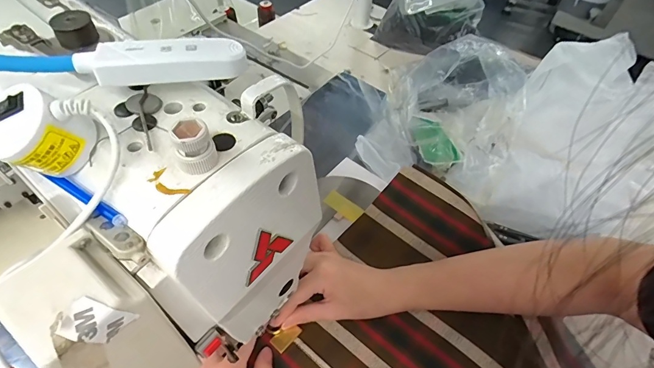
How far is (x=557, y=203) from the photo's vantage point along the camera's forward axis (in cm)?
48.6

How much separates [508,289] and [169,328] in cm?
31.0

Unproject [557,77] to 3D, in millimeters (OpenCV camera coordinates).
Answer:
(332, -154, 556)

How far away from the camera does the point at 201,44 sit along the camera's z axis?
0.204 m

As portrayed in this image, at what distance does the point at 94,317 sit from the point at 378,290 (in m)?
0.265

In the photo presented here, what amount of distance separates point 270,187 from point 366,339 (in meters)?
0.257

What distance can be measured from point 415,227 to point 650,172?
37.1 cm

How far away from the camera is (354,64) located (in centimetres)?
72.9

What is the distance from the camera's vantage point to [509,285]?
0.361 metres

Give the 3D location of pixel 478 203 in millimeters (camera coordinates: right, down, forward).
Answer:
(190, 25, 478)

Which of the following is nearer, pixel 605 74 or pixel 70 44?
pixel 70 44

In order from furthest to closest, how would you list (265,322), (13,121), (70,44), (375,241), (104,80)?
1. (375,241)
2. (265,322)
3. (70,44)
4. (104,80)
5. (13,121)

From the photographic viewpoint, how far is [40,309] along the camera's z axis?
14.0 centimetres

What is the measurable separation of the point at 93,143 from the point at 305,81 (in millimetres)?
511

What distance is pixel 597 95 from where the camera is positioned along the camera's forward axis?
0.586 meters

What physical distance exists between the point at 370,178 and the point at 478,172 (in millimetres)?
145

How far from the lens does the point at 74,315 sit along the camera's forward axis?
13.9 centimetres

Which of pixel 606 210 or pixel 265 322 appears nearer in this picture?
pixel 265 322

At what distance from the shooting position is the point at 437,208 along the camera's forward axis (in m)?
0.476

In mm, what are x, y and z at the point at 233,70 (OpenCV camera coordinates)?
(-52, -62, 205)

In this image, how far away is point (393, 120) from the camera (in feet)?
1.619

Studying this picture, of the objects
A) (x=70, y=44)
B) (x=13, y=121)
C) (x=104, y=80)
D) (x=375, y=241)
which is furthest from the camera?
(x=375, y=241)

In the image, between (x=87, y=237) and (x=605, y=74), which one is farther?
(x=605, y=74)
